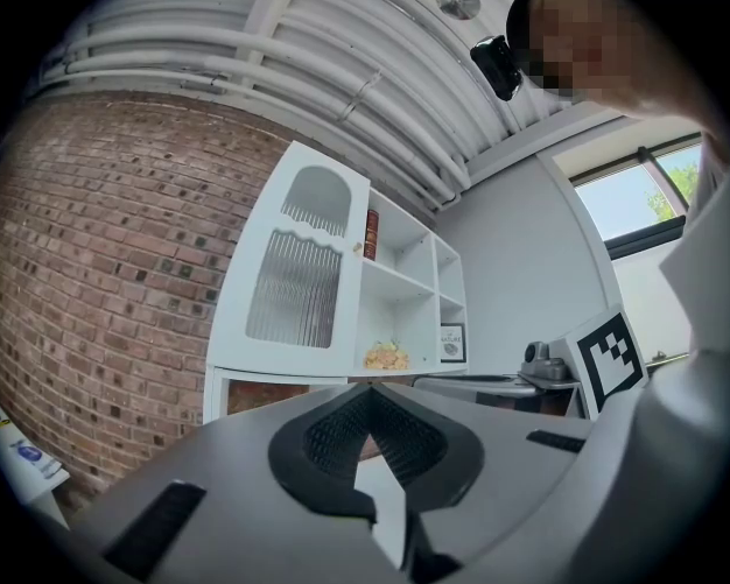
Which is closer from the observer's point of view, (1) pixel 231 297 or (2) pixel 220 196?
(1) pixel 231 297

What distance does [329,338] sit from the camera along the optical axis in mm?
384

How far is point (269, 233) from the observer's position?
0.35 m

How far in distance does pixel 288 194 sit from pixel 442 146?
1524 millimetres

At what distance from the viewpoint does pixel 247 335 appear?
290 mm

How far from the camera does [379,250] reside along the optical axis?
2.944ft

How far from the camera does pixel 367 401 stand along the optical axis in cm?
9.8

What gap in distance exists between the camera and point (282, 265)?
14.29 inches

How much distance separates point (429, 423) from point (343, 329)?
35.7 cm

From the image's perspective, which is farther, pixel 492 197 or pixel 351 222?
pixel 492 197

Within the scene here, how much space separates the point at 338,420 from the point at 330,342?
32.0cm

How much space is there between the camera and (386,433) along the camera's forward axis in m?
0.08

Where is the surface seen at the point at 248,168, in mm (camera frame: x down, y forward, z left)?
(-583, 643, 546)

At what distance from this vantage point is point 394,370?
1.628 ft

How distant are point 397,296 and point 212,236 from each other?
0.79 m

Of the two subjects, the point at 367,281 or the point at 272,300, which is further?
the point at 367,281

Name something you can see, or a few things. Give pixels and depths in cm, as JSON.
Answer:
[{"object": "door", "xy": [295, 276], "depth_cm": 37.5}]

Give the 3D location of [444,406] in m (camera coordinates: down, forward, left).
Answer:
(0.057, 0.074, -0.040)
